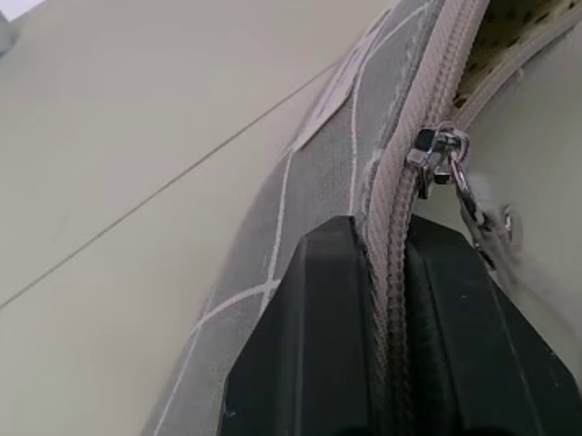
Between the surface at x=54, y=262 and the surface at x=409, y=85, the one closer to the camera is the surface at x=409, y=85.
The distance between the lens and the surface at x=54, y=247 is 257 mm.
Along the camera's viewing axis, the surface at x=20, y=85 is 422 mm out.
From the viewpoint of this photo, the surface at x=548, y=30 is 132 mm away.
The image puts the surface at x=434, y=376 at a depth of 65 mm.
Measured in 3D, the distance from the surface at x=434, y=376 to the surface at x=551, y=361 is 12 mm.
